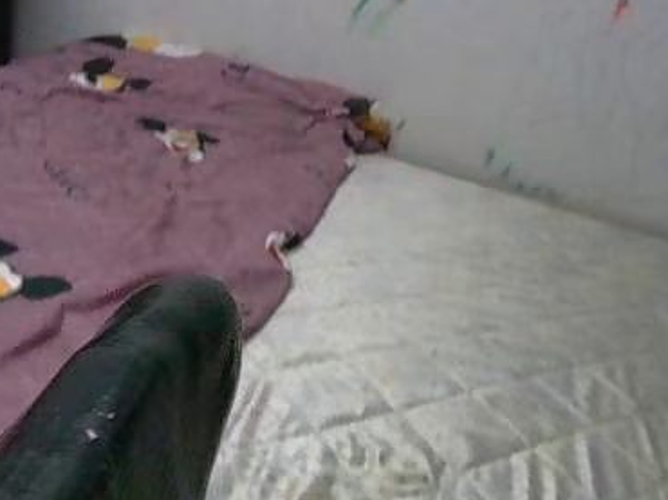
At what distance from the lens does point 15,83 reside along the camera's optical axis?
120.6 cm

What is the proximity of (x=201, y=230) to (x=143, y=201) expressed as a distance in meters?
0.091

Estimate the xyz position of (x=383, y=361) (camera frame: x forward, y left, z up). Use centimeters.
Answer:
(77.9, -5.4, -11.9)

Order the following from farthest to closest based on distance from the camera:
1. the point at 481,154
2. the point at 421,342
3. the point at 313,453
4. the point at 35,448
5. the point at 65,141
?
the point at 481,154 → the point at 65,141 → the point at 421,342 → the point at 313,453 → the point at 35,448

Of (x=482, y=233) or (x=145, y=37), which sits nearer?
(x=482, y=233)

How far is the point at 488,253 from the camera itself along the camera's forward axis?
109.2 centimetres

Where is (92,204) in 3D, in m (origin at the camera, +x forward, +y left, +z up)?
(0.928, 0.285, 0.053)

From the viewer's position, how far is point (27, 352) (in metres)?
0.656

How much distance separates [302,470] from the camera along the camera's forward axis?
2.014ft

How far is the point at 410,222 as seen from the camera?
113.0 centimetres

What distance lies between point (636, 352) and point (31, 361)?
689 mm

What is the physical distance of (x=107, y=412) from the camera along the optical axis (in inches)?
2.70

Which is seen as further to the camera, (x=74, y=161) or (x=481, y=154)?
(x=481, y=154)

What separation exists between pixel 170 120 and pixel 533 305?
0.637m

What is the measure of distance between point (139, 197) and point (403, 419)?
1.536 ft

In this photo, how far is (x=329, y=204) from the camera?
1127 millimetres

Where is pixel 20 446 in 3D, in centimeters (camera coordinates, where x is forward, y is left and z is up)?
(6.5, 2.6, -1.7)

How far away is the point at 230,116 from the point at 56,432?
1232mm

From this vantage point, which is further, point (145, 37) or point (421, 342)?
point (145, 37)

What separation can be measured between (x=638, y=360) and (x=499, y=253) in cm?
28.4

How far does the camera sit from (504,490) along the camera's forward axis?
63.3 centimetres

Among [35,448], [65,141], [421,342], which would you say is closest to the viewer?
[35,448]

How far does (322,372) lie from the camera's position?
0.743 meters
